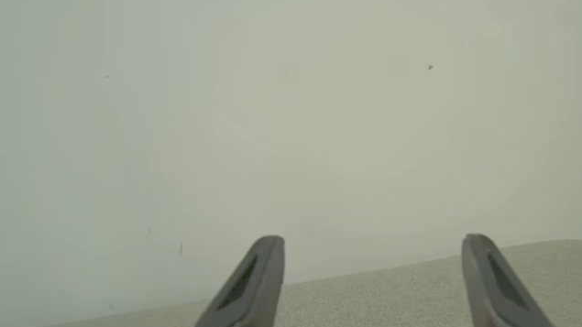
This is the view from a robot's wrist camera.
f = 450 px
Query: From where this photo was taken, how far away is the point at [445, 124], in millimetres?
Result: Approximately 586 millimetres.
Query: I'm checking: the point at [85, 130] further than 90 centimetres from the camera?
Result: No.
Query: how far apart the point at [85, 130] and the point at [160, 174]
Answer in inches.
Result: About 3.9 inches.
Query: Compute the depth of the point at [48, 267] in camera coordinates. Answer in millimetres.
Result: It's about 666 millimetres away.
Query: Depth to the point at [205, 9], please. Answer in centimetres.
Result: That's 57.5 centimetres.
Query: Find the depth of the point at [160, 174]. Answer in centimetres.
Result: Approximately 62.5 centimetres.
